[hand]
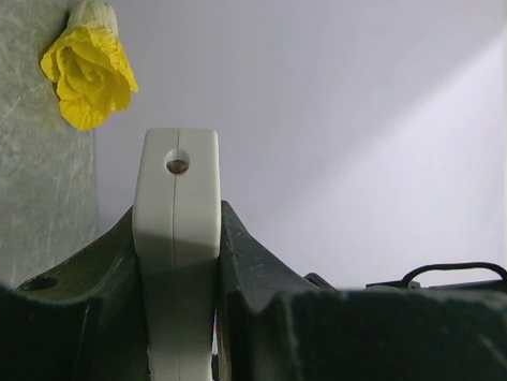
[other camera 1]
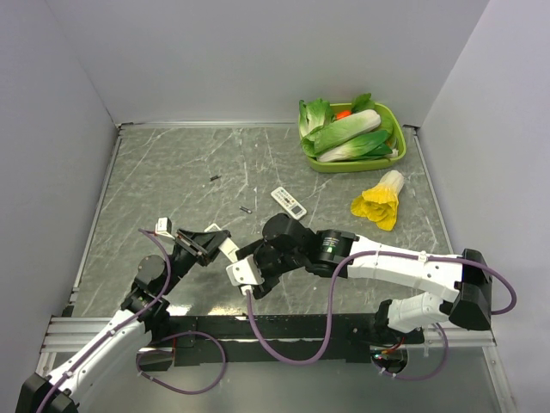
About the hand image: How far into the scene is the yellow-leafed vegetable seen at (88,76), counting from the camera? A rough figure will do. about 59 cm
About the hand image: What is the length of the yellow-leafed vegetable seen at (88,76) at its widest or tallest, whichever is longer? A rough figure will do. about 15 cm
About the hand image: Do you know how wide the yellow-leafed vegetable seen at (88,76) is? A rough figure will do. about 11 cm
